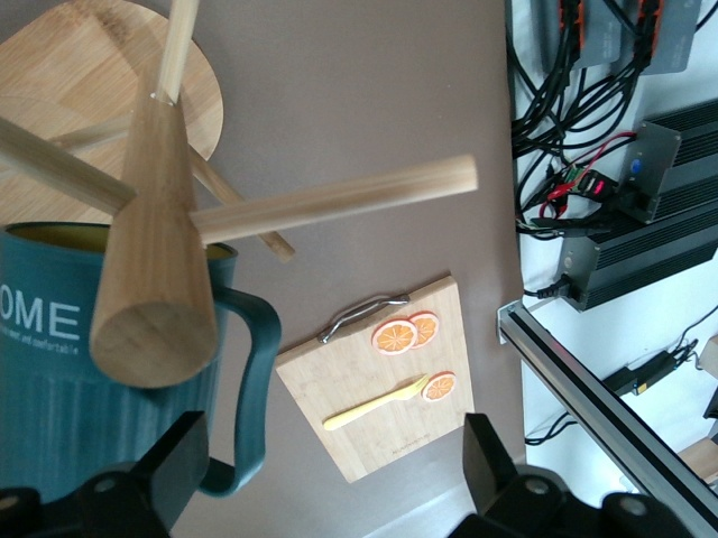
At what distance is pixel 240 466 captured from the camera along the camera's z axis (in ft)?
0.516

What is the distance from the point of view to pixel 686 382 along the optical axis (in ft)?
3.556

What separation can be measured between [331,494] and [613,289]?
554 millimetres

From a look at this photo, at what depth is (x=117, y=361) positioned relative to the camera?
84 millimetres

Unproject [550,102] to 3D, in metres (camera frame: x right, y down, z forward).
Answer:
(0.170, -0.155, 0.390)

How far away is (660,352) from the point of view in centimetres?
92.5

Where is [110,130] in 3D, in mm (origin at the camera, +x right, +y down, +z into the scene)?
(-124, -71, 212)

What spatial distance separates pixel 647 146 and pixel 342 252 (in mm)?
389

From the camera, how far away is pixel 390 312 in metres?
0.517

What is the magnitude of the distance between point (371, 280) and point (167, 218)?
15.50 inches

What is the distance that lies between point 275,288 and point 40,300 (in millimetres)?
324

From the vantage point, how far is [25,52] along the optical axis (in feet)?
0.890

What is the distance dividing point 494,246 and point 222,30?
0.373 metres

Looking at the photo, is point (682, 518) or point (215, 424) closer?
point (682, 518)

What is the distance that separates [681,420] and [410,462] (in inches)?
37.91

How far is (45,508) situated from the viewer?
0.345ft

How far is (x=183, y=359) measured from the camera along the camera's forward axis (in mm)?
90

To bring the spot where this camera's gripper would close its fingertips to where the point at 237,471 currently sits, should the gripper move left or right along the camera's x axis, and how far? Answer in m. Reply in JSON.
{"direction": "left", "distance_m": 0.035}

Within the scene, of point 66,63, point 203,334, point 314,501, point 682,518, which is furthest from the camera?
point 314,501

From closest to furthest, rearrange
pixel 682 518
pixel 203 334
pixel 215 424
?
pixel 203 334
pixel 682 518
pixel 215 424

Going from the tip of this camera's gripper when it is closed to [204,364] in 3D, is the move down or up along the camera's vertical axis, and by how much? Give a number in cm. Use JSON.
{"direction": "up", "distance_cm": 4.3}

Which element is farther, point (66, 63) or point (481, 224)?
point (481, 224)

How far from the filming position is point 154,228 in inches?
4.03

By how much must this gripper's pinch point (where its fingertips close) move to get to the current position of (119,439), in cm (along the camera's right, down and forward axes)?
(-7.0, -0.7, -2.2)

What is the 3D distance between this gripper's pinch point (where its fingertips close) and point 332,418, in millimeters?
442

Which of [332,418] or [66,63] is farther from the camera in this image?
[332,418]

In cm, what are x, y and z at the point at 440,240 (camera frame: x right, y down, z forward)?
(8.9, -3.8, 49.9)
